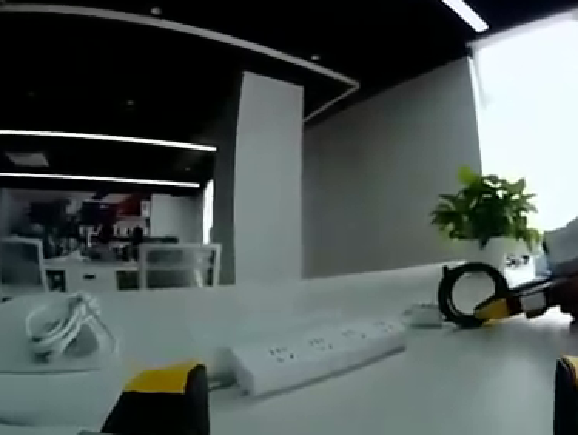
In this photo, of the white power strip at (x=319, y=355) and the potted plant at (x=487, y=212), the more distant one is the potted plant.
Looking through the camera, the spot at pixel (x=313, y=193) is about 3.92 meters away.
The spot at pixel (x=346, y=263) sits 3.40 meters from the camera.
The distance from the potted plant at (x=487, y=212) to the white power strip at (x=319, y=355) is 0.81 meters.
